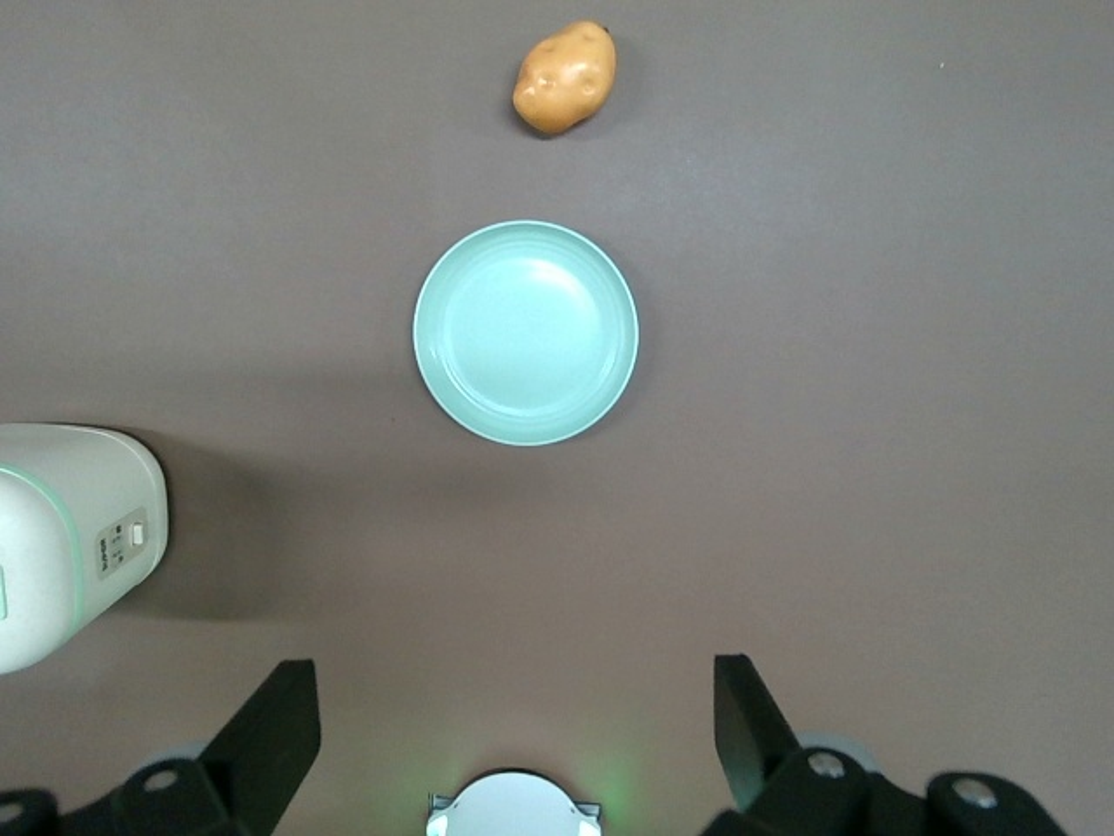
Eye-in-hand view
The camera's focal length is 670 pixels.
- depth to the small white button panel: 57.2 cm
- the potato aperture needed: 9.2 cm
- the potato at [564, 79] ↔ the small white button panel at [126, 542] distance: 53.2 cm
